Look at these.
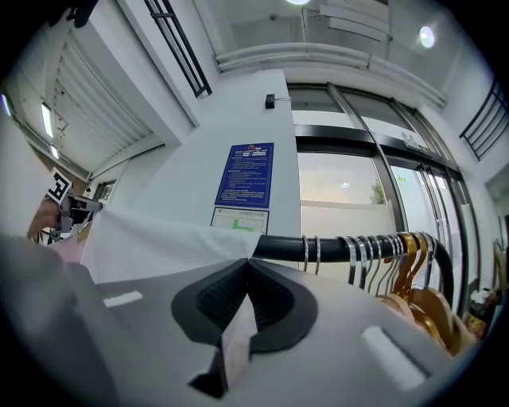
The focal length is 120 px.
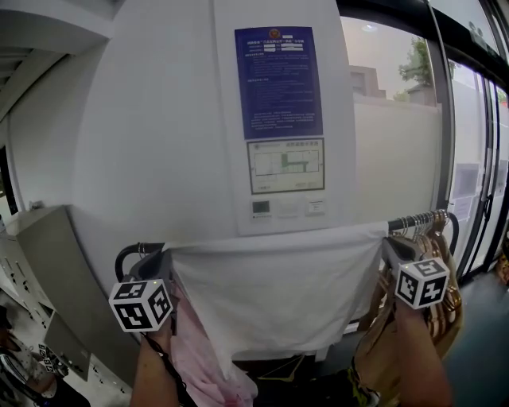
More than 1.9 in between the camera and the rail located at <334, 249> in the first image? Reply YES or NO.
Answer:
YES.
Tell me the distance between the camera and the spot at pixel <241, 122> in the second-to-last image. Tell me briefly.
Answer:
Looks like 35.9 in.
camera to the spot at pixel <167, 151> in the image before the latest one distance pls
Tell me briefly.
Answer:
41.1 in, roughly.
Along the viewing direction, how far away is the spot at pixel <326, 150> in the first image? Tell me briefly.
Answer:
41.0 in from the camera.
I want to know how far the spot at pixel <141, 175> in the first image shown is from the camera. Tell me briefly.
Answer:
40.5 in from the camera.
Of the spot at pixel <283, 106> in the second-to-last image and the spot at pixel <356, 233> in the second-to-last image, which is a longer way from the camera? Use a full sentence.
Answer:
The spot at pixel <283, 106> in the second-to-last image is the farther one.
